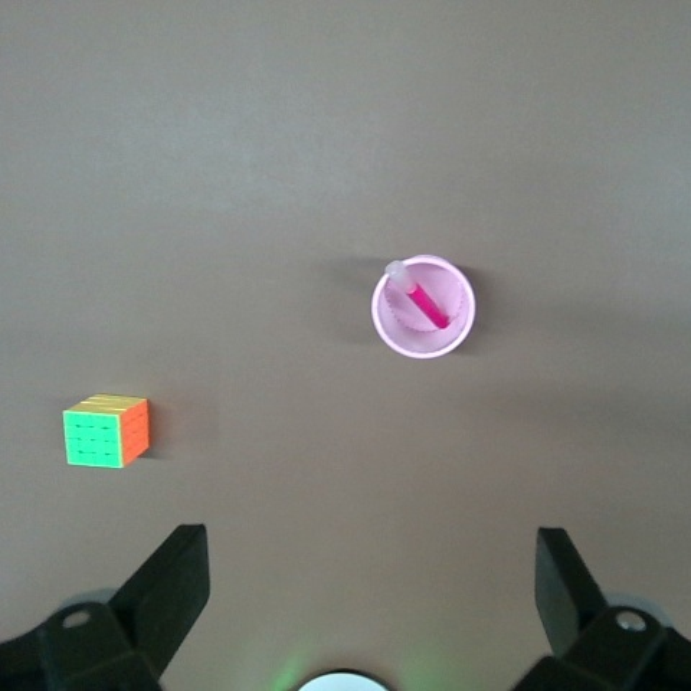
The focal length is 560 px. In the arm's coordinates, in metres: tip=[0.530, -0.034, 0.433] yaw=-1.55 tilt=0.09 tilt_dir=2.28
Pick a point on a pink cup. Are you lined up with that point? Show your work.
Pink cup: pixel (429, 344)
Where the gripper would land: (427, 349)
Error right in the image ≈ 0.004 m
Error up in the image ≈ 0.012 m
Image right, in the arm's axes = (cos(yaw), sin(yaw)) = (cos(-1.55), sin(-1.55)) = (0.021, -1.000)
Image up, in the arm's axes = (-sin(yaw), cos(yaw)) = (1.000, 0.021)
Move = error right × image right + error up × image up = 0.004 × (0.021, -1.000) + 0.012 × (1.000, 0.021) = (0.012, -0.004) m
New position = tip + move = (0.530, -0.034) + (0.012, -0.004) = (0.542, -0.038) m
Length of the move = √(0.012² + (-0.004)²) = 0.013 m
Lined up (within 0.02 m)? 0.013 < 0.02, so yes
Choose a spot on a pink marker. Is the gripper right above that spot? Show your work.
Pink marker: pixel (398, 272)
Where the gripper would land: (427, 349)
Error right in the image ≈ -0.019 m
Error up in the image ≈ 0.081 m
Image right, in the arm's axes = (cos(yaw), sin(yaw)) = (cos(-1.55), sin(-1.55)) = (0.021, -1.000)
Image up, in the arm's axes = (-sin(yaw), cos(yaw)) = (1.000, 0.021)
Move = error right × image right + error up × image up = -0.019 × (0.021, -1.000) + 0.081 × (1.000, 0.021) = (0.081, 0.021) m
New position = tip + move = (0.530, -0.034) + (0.081, 0.021) = (0.611, -0.013) m
Length of the move = √(0.081² + 0.021²) = 0.084 m
Lined up (within 0.02 m)? 0.084 ≥ 0.02, so no
